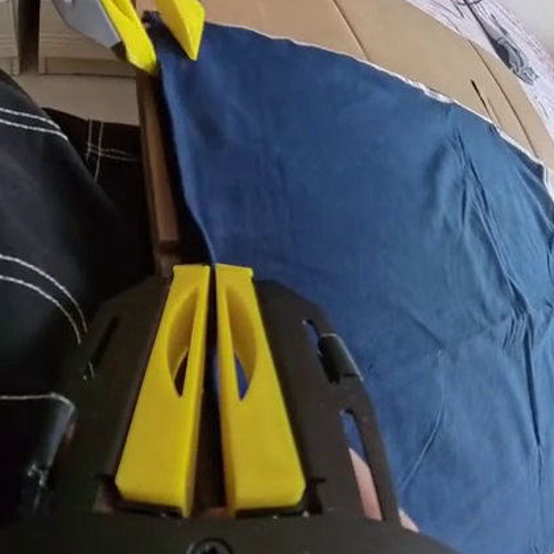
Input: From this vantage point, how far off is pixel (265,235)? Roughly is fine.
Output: 12 inches.
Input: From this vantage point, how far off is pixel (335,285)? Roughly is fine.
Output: 13 inches.
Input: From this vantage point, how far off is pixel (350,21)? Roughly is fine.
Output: 21 inches.
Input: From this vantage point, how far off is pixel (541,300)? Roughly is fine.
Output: 21 inches.
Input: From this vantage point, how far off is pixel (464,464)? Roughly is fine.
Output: 13 inches.
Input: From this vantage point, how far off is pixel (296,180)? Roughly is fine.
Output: 13 inches.
